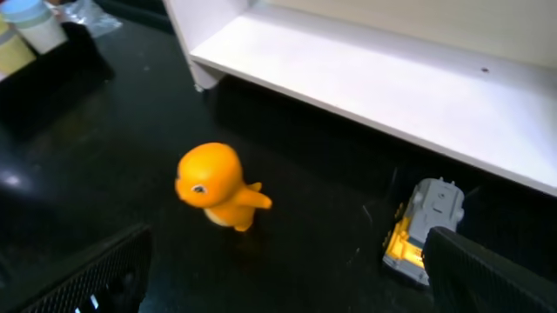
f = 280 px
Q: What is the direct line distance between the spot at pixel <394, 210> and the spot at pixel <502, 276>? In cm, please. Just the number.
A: 32.5
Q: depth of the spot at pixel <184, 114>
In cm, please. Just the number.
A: 52.0
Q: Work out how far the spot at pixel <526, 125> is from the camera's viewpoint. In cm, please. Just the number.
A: 31.8
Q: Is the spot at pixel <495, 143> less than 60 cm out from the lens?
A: yes
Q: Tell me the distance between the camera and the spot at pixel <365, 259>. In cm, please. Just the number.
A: 33.5
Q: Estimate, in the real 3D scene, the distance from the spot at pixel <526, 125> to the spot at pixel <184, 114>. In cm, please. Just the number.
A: 49.6
